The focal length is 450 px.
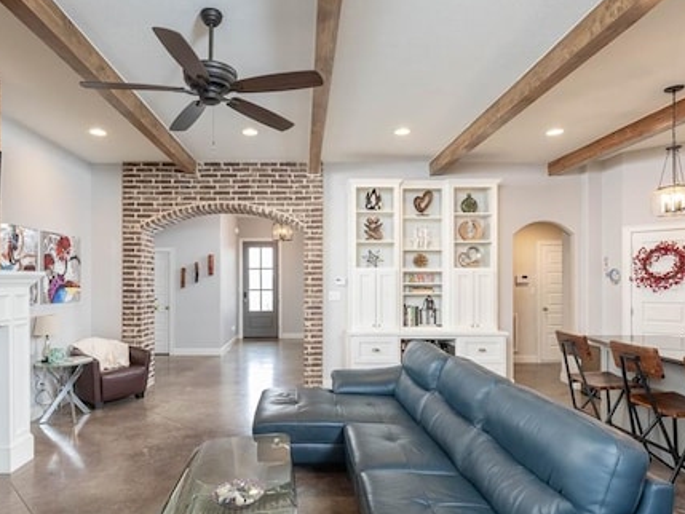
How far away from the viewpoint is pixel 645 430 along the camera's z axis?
376 cm

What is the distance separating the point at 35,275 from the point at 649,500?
397cm

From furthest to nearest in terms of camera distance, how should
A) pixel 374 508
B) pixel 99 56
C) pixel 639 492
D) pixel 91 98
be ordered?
1. pixel 91 98
2. pixel 99 56
3. pixel 374 508
4. pixel 639 492

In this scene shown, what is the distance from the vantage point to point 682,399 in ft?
10.6

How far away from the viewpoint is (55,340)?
474cm

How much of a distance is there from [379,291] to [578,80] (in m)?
2.95

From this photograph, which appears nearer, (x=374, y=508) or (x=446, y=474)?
(x=374, y=508)

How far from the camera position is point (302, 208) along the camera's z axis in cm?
584

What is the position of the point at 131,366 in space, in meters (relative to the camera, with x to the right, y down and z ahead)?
(-2.46, 1.27, 5.03)

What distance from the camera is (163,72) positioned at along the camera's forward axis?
10.8 feet

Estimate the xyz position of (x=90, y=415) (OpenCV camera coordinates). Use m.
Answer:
(-2.60, 1.63, 4.37)

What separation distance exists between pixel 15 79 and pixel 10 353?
6.66 feet

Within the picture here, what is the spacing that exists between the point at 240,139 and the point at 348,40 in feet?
7.33

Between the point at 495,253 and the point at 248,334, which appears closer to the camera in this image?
the point at 495,253

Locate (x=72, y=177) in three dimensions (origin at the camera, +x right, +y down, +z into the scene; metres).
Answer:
(-3.20, -0.93, 5.18)

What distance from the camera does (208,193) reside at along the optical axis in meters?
5.71

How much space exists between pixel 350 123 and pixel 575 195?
11.5 feet

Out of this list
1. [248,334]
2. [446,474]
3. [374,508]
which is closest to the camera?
[374,508]

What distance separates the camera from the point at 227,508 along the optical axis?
1.98 meters

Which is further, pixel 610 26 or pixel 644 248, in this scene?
pixel 644 248

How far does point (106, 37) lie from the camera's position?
2811 millimetres

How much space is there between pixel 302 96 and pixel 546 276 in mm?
5721

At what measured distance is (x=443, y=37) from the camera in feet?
9.81
